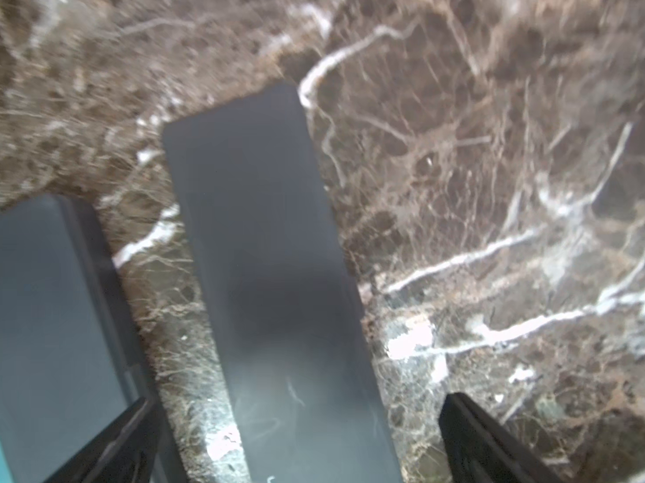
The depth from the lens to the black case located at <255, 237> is 14.1 cm.
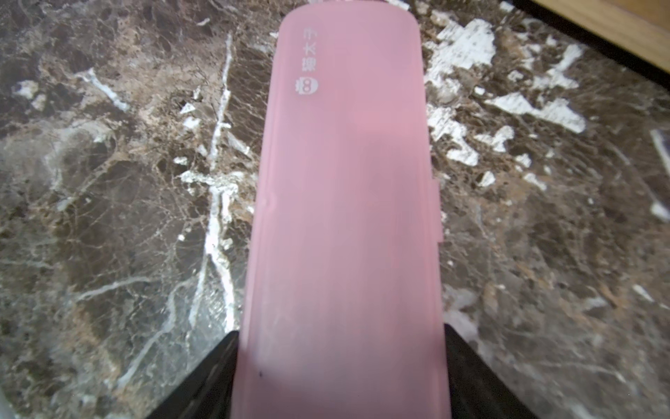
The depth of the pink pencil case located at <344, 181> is 9.7 cm.
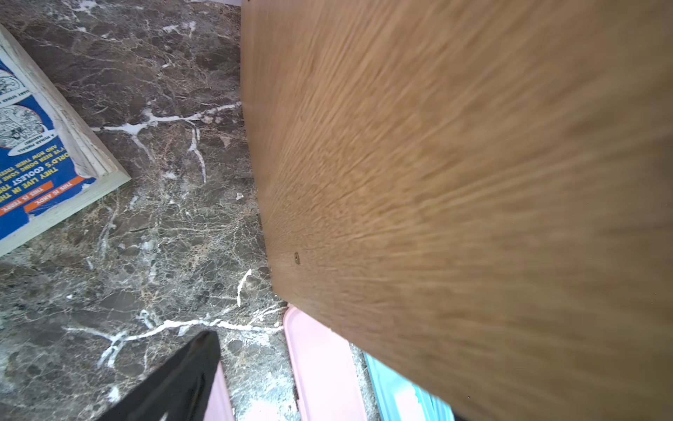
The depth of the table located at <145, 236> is 26.8 cm.
